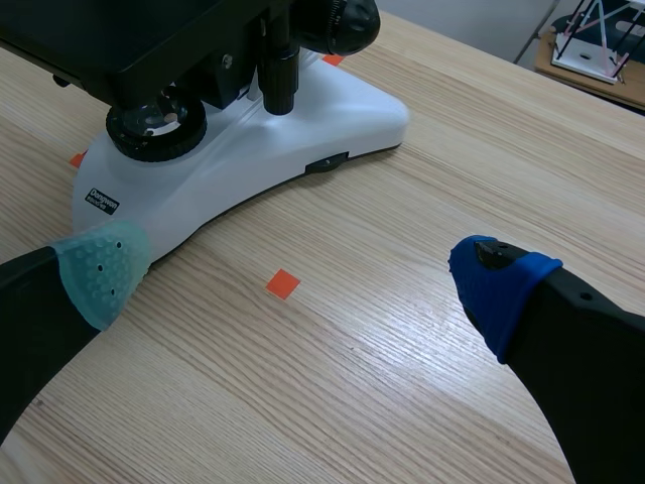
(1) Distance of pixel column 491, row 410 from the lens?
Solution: 268mm
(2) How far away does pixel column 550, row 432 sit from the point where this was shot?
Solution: 264mm
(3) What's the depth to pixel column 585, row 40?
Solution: 1005mm
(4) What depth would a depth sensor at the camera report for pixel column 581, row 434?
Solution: 74mm
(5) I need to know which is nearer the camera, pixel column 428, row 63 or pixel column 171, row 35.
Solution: pixel column 171, row 35
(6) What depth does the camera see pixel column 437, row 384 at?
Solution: 274mm
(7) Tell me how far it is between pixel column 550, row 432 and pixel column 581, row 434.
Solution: 235mm
